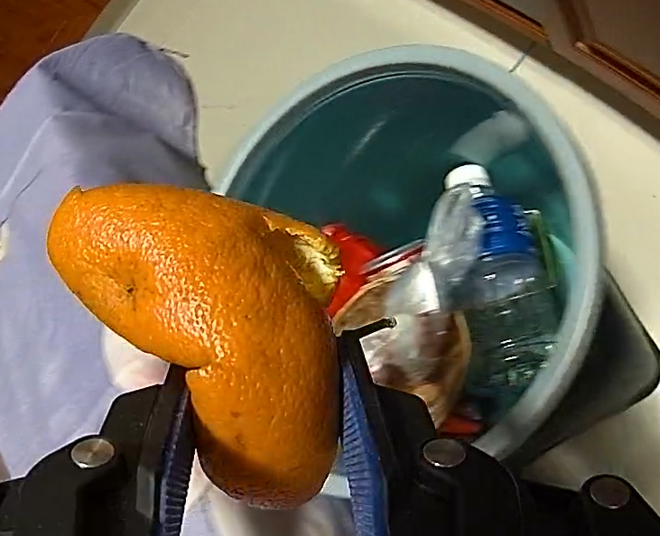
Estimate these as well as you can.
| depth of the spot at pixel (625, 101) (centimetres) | 61.3 |
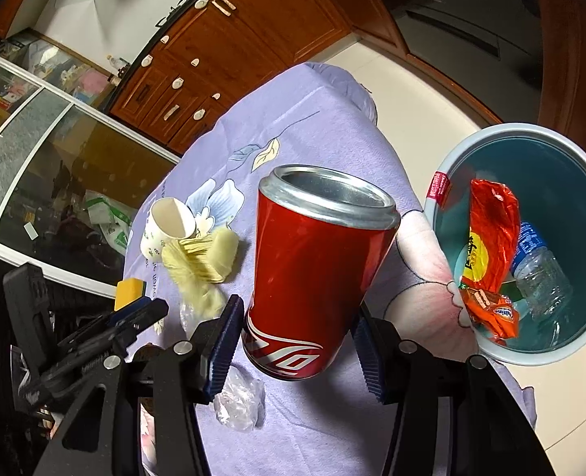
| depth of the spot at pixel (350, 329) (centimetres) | 10.8 |
